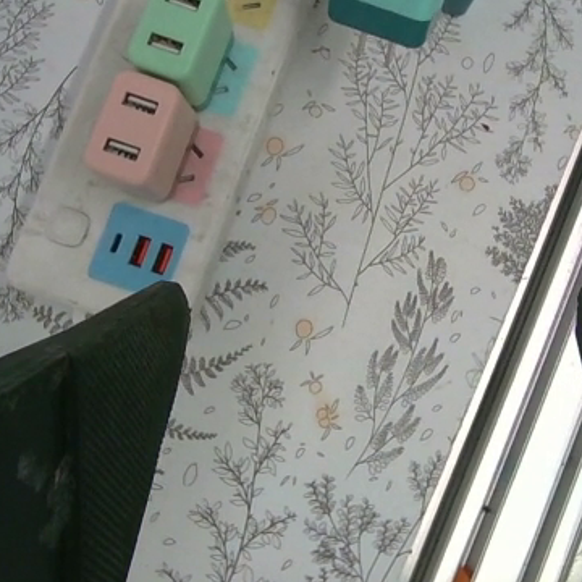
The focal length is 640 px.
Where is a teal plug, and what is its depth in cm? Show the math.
Location: (180, 42)
Opposite edges: (139, 19), (224, 54)
Apparent size = √((224 - 139)² + (54 - 19)²) = 92 px
Actual size ≈ 3.6 cm
Depth = focal length × actual size / apparent size = 640 × 3.6 / 92 = 25.0 cm
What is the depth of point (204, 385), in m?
0.294
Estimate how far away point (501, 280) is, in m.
0.315
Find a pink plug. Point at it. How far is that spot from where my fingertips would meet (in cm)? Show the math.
Where the fingertips would meet: at (378, 297), depth ≈ 14.9 cm
Pink plug: at (144, 128), depth ≈ 22.7 cm
Forward = object depth - fingertip depth = 22.7 - 14.9 = 7.8 cm
Right of the fingertips ≈ -8.4 cm
Down from the fingertips ≈ -5.1 cm
Straight-line distance = √(forward² + right² + down²) = √(7.8² + (-8.4)² + (-5.1)²) = 12.5 cm
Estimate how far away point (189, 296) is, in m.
0.268
